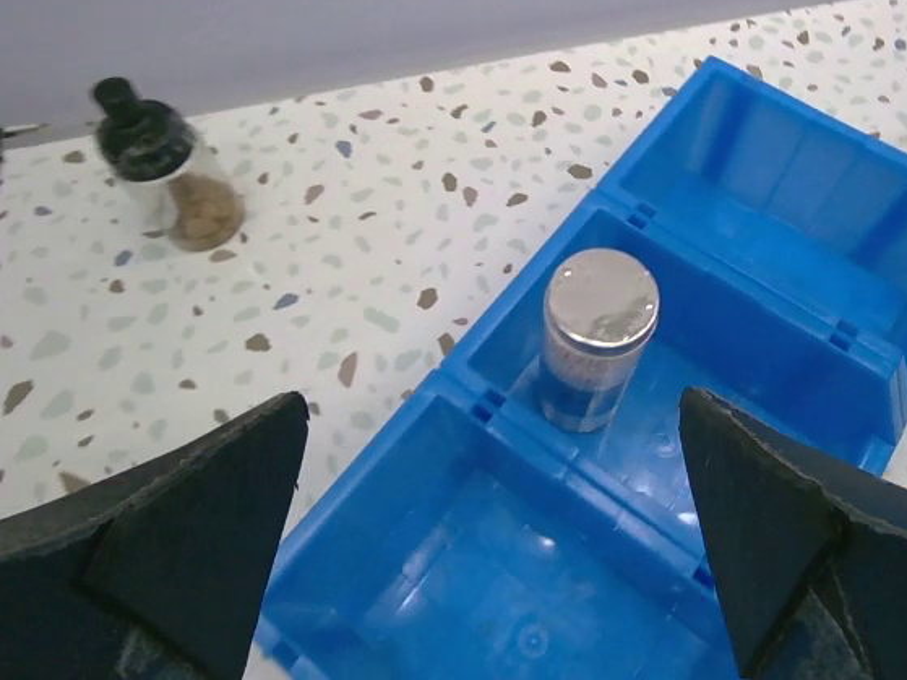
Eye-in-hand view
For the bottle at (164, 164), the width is 2 inches.
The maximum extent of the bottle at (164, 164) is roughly 6 inches.
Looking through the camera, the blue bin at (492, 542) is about 16 inches away.
